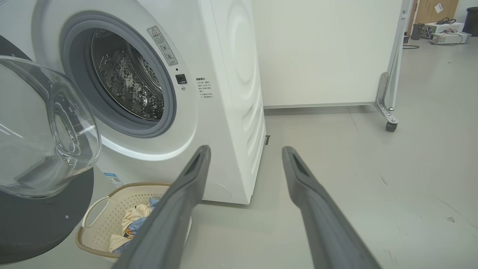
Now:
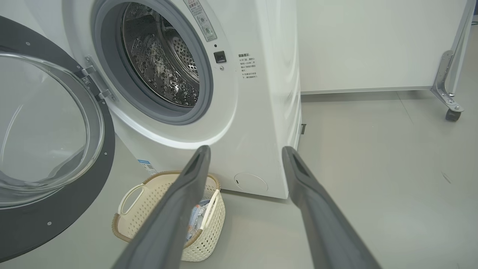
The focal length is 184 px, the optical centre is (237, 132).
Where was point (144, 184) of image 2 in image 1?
[109, 197]
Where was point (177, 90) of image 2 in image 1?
[145, 104]
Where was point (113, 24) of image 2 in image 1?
[82, 44]
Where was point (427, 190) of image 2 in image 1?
[367, 191]
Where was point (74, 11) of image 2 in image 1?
[43, 31]
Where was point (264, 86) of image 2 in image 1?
[220, 104]
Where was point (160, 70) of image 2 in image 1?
[128, 84]
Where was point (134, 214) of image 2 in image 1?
[99, 226]
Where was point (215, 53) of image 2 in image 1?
[176, 76]
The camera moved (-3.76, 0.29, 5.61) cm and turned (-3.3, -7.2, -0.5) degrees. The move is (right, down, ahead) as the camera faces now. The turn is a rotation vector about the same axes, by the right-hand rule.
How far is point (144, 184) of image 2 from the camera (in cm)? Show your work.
Same point in image 1: (109, 197)
Lens distortion: small
Without the rotation = (109, 197) rotated by (3.3, 7.2, 0.5) degrees = (142, 180)
Disparity in y = 180 - 184 = -4 px, too small to triangulate
Depth by eye ~ 58.7 cm
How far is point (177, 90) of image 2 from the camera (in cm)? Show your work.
Same point in image 1: (145, 104)
Lens distortion: small
Without the rotation = (145, 104) rotated by (3.3, 7.2, 0.5) degrees = (172, 94)
Disparity in x = 172 - 177 = -5 px, too small to triangulate
Depth by eye ~ 72.0 cm
